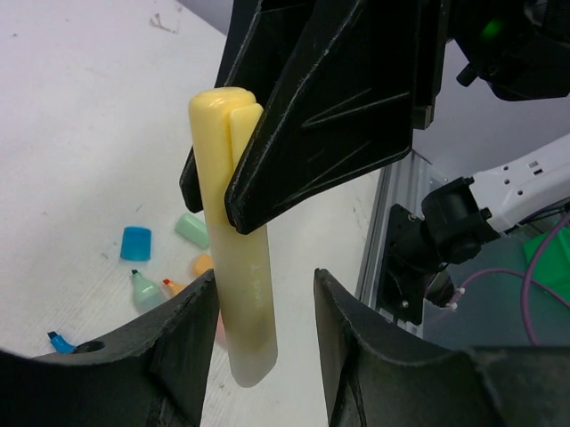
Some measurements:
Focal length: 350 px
Query: What's the z-distance of the point at (530, 80) from the camera? No need to be exact.
Result: Roughly 0.20 metres
Query: What's the z-distance of the point at (133, 173) from the camera? No need to be exact.
Result: Roughly 0.38 metres
Query: What's the z-distance of the point at (215, 238) from the camera? No need to be exact.
Result: Roughly 0.12 metres
Query: What's the z-distance of the point at (23, 353) from the camera? No need to be exact.
Result: Roughly 0.26 metres
Query: What's the z-distance of the point at (148, 197) from the camera? No need to be exact.
Result: Roughly 0.37 metres
Query: What's the z-distance of the point at (319, 205) from the camera? No need to be exact.
Result: Roughly 0.50 metres
